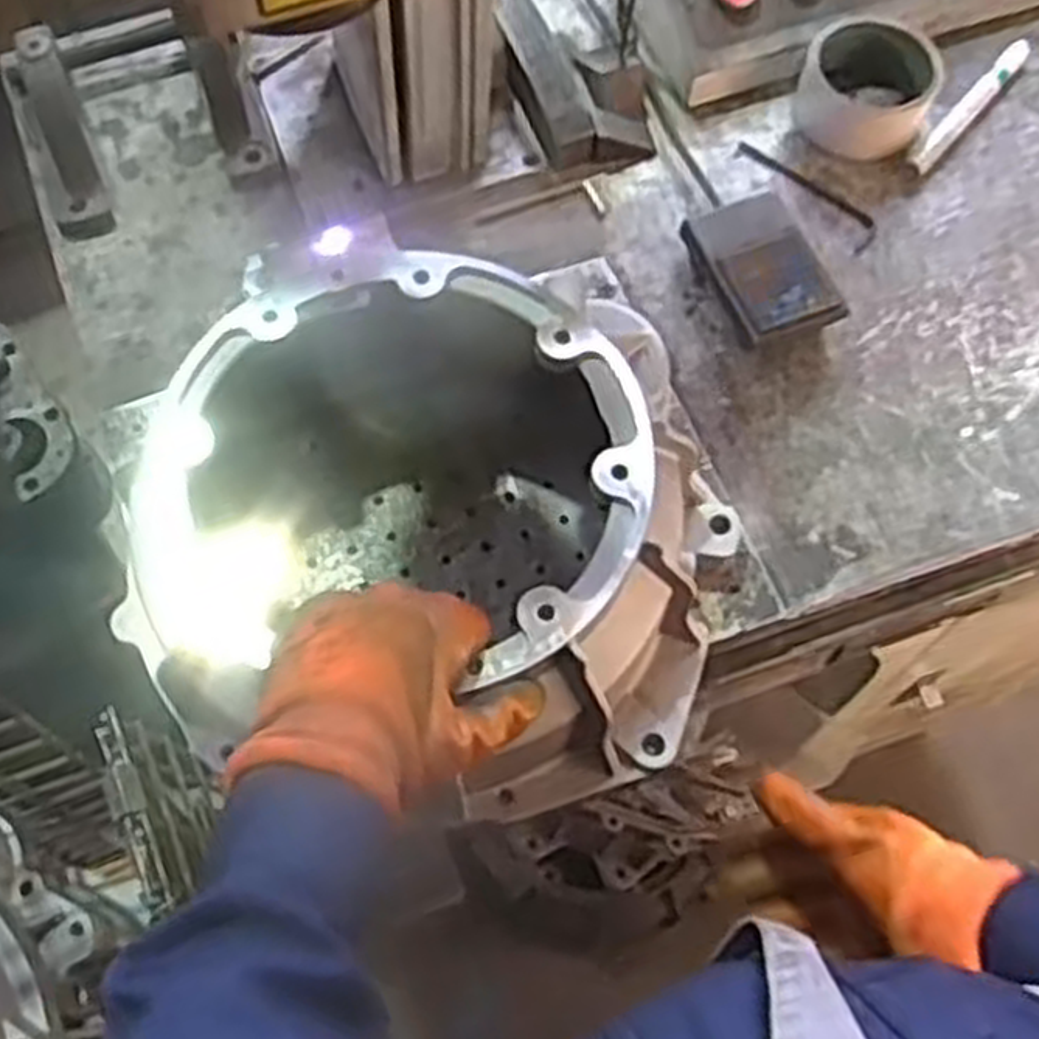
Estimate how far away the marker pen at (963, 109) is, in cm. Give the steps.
Edge pixels: (1031, 43), (912, 171)
True size across the view ≈ 12.2 cm
Size in pixels = sqrt((1031 - 912)^2 + (171 - 43)^2) = 175 px
Focal length ≈ 1190 px
Distance = focal length * true size / size in pixels = 1190 * 12.2 / 175 = 83.0 cm
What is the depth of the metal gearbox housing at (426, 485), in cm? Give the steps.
Edge pixels: (125, 525), (742, 529)
True size across the view ≈ 34.0 cm
Size in pixels = sqrt((742 - 125)^2 + (529 - 525)^2) = 617 px
Distance = focal length * true size / size in pixels = 1190 * 34.0 / 617 = 65.6 cm
